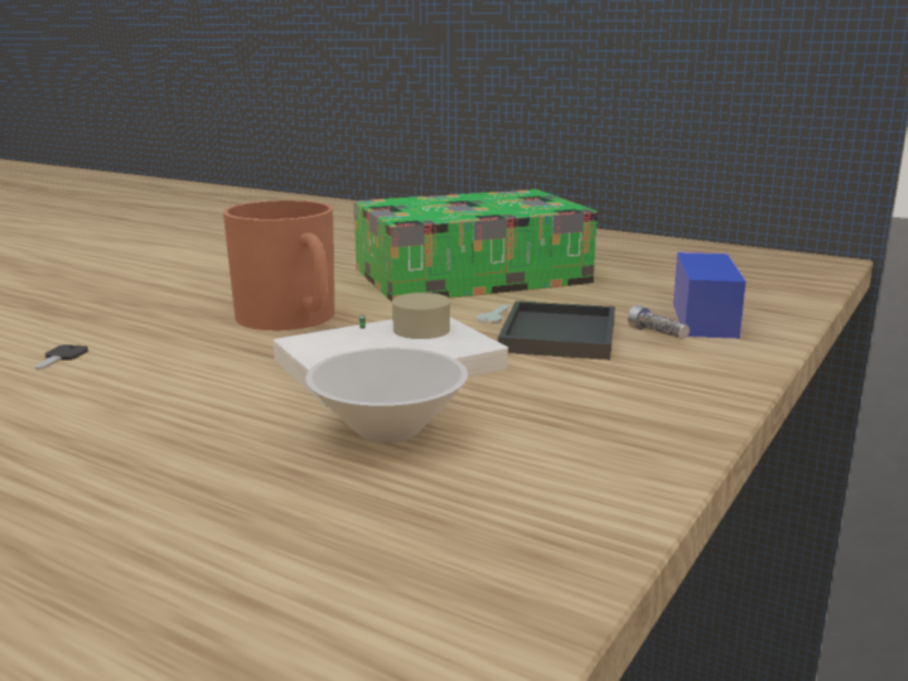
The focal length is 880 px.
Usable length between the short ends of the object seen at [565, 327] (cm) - 9cm
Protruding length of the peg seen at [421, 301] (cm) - 2cm
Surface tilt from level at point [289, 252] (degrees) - 89 degrees
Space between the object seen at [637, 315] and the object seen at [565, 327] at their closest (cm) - 1cm
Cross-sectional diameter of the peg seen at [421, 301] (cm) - 4cm
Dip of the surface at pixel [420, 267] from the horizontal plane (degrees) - 90 degrees
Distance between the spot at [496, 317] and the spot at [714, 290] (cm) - 17cm
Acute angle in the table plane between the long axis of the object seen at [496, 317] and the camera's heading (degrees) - 26 degrees
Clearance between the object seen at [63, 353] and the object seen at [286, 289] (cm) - 12cm
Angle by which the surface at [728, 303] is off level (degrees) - 90 degrees
